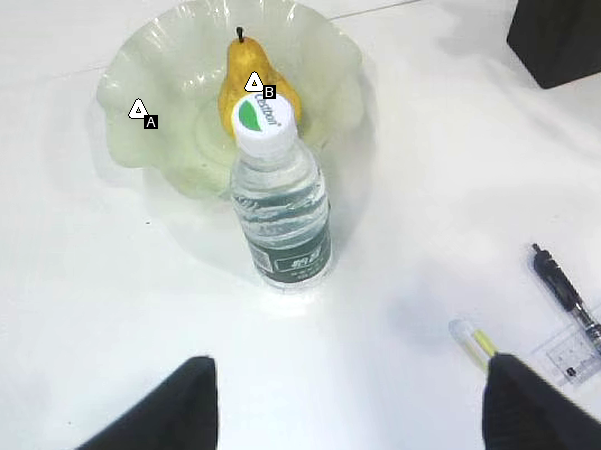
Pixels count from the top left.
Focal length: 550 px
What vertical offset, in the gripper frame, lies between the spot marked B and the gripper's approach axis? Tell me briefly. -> 41 mm up in the tool frame.
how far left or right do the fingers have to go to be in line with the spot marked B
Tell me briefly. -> Just about 72 mm to the left.
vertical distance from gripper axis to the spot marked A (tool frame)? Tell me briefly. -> It's 17 mm up.
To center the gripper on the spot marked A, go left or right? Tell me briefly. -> Easy: left.
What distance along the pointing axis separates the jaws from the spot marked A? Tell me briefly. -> 377 mm from the fingertips.
